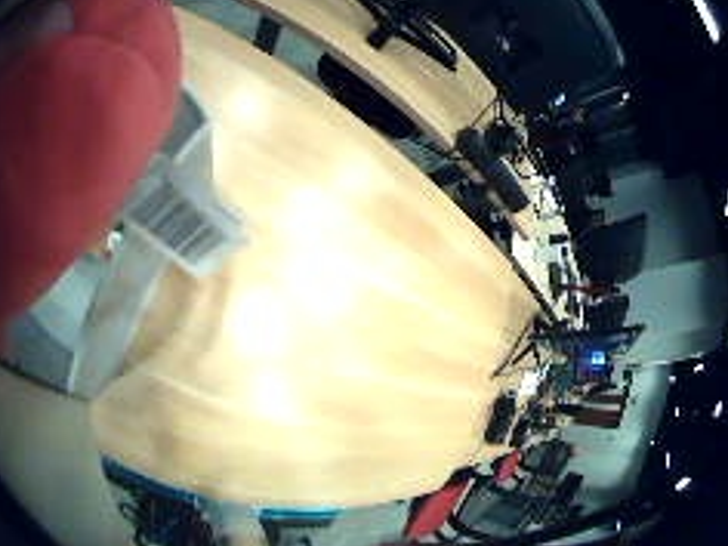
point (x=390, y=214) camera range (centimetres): 43.3
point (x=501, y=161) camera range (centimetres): 46.2
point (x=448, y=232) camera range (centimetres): 53.1
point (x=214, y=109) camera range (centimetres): 25.1
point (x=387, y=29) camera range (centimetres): 29.6
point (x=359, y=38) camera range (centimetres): 32.2
